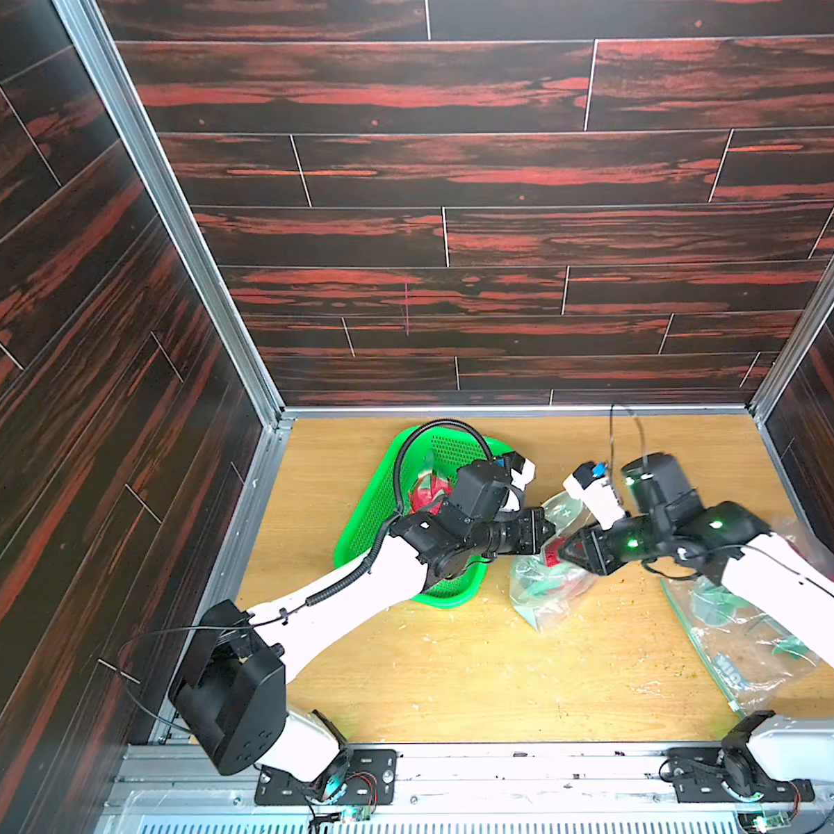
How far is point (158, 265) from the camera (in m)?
0.86
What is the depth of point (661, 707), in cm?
82.0
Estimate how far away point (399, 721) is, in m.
0.81
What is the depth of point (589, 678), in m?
0.85
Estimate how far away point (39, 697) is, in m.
0.63
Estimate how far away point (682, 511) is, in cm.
59.5
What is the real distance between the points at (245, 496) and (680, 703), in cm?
96.3
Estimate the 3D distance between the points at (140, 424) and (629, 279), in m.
0.89
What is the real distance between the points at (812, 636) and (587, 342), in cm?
75.8
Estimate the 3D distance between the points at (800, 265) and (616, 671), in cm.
82.5
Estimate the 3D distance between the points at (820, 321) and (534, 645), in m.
0.86
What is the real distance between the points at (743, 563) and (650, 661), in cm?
42.6
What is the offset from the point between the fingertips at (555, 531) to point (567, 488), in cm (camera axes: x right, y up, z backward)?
0.7, 7.0, 7.4
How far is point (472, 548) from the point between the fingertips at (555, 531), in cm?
21.0
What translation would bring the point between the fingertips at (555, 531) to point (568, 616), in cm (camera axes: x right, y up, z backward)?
3.9, -16.9, -12.2
